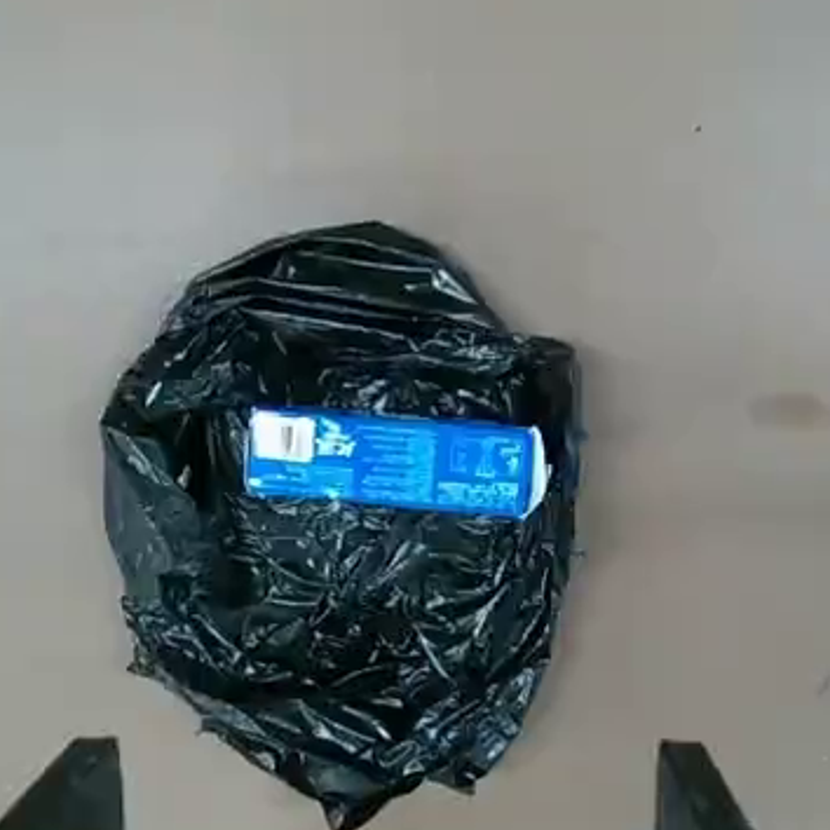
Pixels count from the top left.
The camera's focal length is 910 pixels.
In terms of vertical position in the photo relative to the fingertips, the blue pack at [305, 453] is further up.
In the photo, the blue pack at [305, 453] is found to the left of the gripper.
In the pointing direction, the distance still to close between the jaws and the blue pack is 40.6 cm.
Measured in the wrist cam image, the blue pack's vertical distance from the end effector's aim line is 0.4 cm up.
